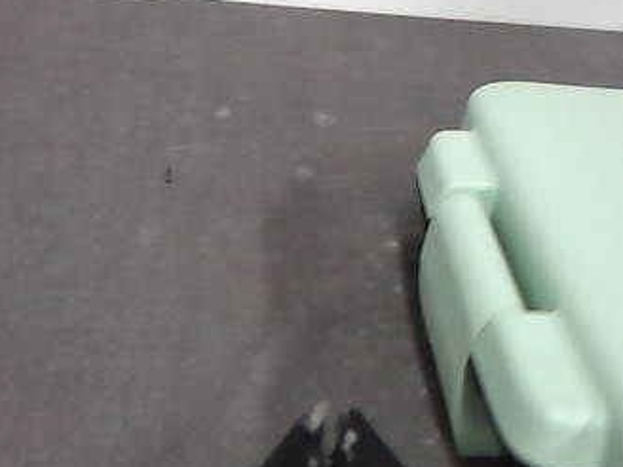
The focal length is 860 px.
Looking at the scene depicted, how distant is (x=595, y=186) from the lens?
334 mm

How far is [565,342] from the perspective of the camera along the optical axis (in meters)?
0.267

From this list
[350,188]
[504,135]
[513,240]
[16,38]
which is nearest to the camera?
[513,240]

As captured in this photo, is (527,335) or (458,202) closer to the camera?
(527,335)

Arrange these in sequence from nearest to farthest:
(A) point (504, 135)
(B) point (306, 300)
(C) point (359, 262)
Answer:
(A) point (504, 135)
(B) point (306, 300)
(C) point (359, 262)

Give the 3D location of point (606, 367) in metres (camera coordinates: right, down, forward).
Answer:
(0.087, 0.039, 0.252)

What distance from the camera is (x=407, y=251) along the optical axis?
441 mm

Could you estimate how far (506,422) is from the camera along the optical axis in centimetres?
25.8

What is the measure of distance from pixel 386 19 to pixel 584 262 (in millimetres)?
458

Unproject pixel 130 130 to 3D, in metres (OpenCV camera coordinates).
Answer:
(-0.108, -0.062, 0.516)

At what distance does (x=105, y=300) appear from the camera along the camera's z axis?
0.387 metres

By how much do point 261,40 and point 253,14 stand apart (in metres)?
0.053

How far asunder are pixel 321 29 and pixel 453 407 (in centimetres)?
42.4

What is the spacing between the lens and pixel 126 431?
326 mm

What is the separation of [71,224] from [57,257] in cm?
2.8

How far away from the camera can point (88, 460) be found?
314 millimetres

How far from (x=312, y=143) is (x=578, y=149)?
0.201 m

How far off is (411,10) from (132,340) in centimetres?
45.8

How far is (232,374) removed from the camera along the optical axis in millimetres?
356

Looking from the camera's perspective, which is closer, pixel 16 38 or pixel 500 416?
pixel 500 416

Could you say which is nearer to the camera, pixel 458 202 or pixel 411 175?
pixel 458 202

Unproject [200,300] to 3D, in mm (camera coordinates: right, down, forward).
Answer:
(-51, 31, 394)

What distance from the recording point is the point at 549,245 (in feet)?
0.995
